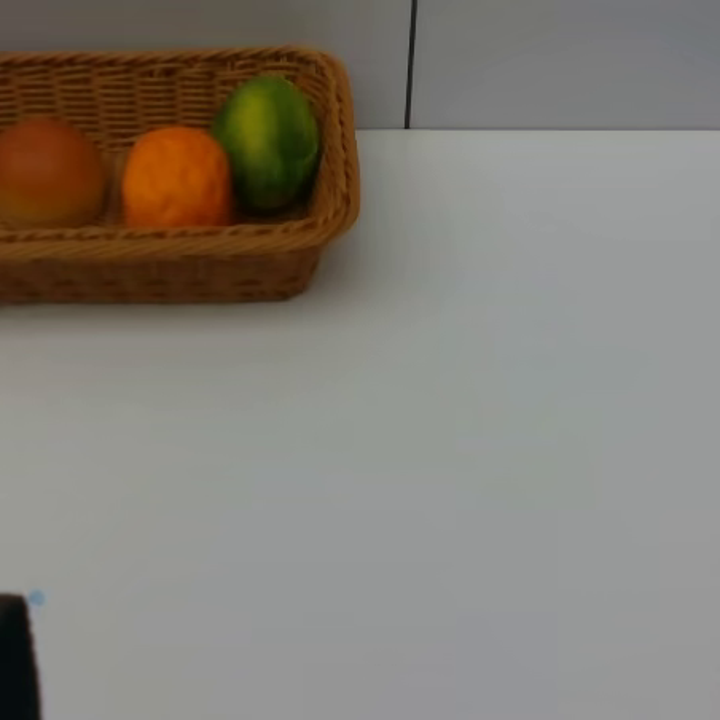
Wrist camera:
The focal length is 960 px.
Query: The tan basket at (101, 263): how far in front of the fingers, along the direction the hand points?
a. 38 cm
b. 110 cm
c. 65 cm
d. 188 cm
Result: a
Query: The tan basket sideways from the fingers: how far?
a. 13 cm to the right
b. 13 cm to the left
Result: b
